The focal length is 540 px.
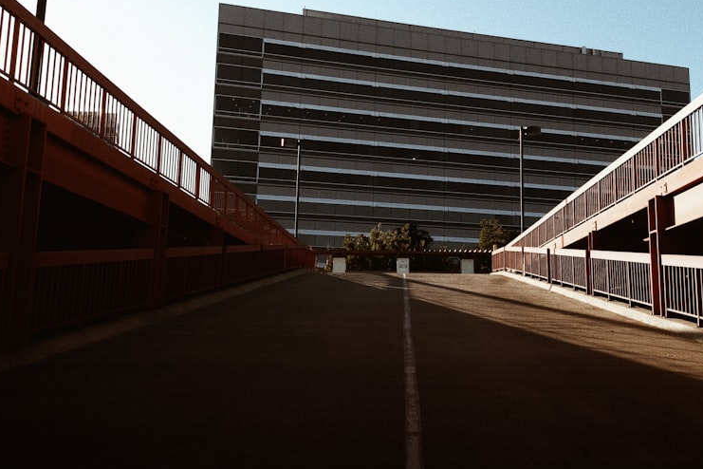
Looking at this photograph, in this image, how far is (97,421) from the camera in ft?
16.7

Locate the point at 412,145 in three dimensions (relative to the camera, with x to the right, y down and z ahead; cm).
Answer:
(858, -1239, 7415)

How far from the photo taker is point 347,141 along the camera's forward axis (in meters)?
73.2

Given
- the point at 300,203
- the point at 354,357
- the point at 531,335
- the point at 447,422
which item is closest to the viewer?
the point at 447,422

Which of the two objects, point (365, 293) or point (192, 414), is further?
point (365, 293)

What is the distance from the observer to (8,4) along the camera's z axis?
7.14 meters

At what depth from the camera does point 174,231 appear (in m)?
16.2

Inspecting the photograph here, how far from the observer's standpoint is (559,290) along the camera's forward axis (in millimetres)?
17702

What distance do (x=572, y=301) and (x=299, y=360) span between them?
34.2ft

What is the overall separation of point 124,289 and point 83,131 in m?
2.94

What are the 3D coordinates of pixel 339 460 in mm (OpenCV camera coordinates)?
(-82, 1675, 4012)

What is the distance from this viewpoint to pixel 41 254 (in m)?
7.78

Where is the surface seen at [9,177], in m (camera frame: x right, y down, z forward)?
(-4.30, -0.73, 7.29)

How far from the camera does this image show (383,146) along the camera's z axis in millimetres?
73640

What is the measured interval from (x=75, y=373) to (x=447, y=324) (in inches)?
259

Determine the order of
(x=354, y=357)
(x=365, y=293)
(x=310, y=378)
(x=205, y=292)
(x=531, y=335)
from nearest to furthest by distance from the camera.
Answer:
(x=310, y=378), (x=354, y=357), (x=531, y=335), (x=205, y=292), (x=365, y=293)

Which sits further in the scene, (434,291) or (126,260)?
(434,291)

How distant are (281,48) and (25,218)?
72161mm

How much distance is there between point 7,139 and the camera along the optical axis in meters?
7.25

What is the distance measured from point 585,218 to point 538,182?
6255 centimetres

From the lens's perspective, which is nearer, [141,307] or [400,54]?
[141,307]

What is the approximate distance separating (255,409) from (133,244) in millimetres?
7166

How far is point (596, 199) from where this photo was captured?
1554 cm
